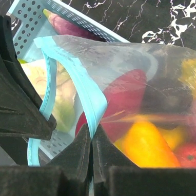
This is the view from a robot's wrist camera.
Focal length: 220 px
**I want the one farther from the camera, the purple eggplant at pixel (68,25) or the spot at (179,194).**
purple eggplant at pixel (68,25)

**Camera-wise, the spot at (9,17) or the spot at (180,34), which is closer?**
spot at (9,17)

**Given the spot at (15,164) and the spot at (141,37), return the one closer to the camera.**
spot at (141,37)

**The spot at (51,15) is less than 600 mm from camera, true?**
yep

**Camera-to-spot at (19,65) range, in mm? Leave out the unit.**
217

